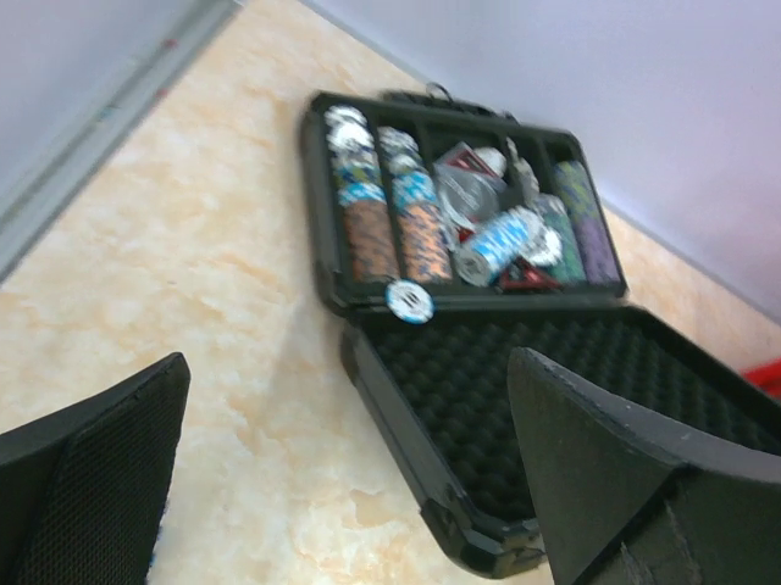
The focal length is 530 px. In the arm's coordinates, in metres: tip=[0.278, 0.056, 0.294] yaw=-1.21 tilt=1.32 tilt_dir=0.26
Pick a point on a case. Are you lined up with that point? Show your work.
Case: pixel (424, 368)
Going straight down, the gripper lands at: (205, 466)
Error right in the picture ≈ 0.148 m
Error up in the picture ≈ 0.071 m
Picture right, in the arm's axes = (cos(yaw), sin(yaw)) = (cos(-1.21), sin(-1.21)) = (0.353, -0.936)
Picture up, in the arm's axes = (-sin(yaw), cos(yaw)) = (0.936, 0.353)
Move = error right × picture right + error up × picture up = 0.148 × (0.353, -0.936) + 0.071 × (0.936, 0.353) = (0.119, -0.113) m
New position = tip + move = (0.278, 0.056) + (0.119, -0.113) = (0.397, -0.057) m
Distance to move = √(0.119² + (-0.113)²) = 0.164 m
Lined up (within 0.02 m)? 0.164 ≥ 0.02, so no
